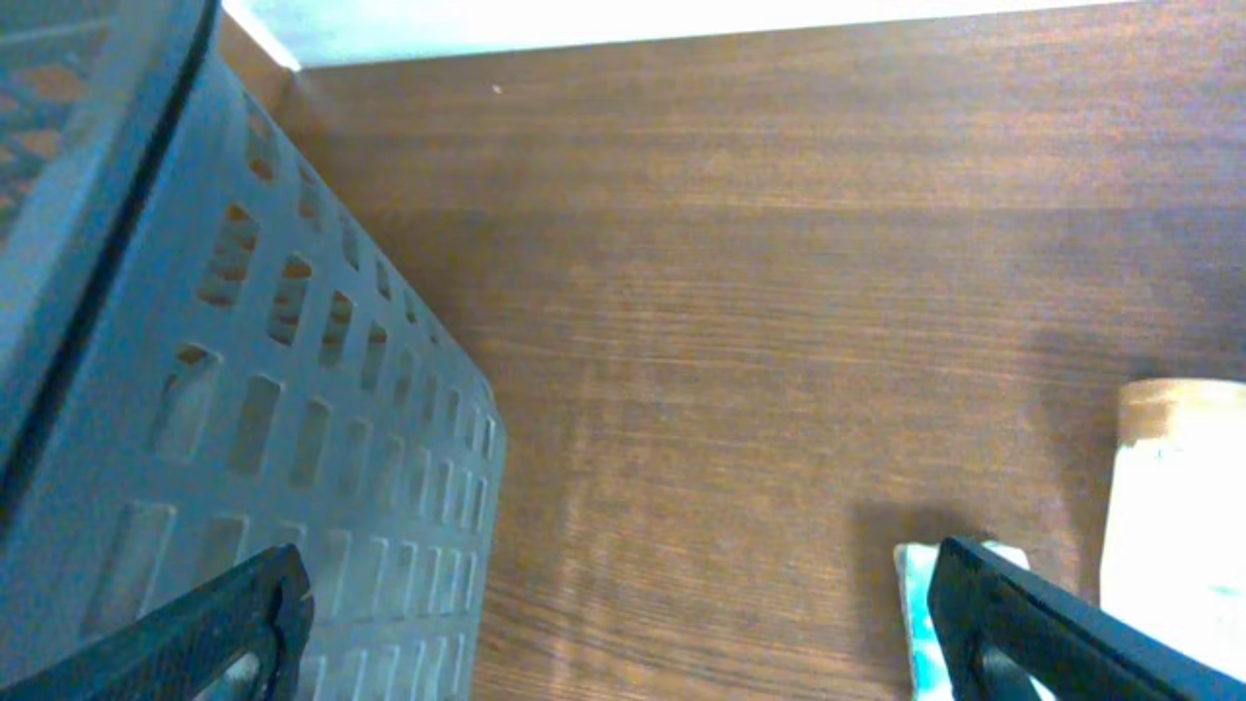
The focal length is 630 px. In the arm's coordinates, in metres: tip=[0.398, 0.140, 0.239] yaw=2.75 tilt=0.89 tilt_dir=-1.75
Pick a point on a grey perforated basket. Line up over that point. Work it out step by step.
Grey perforated basket: at (269, 417)
Spot straight below the gripper: (750, 608)
Offset right in the image ≈ -0.104 m
Offset up in the image ≈ 0.042 m
Image right, in the arm's axes = (cos(yaw), sin(yaw)) = (cos(2.75), sin(2.75)) = (-0.924, 0.382)
Image up, in the arm's axes = (-sin(yaw), cos(yaw)) = (-0.382, -0.924)
Move = offset right × image right + offset up × image up = -0.104 × (-0.924, 0.382) + 0.042 × (-0.382, -0.924) = (0.080, -0.079) m
New position = tip + move = (0.398, 0.140) + (0.080, -0.079) = (0.478, 0.061) m
Length of the move = √(0.080² + (-0.079)²) = 0.112 m
Lined up before moving (within 0.02 m)? 0.112 ≥ 0.02, so no
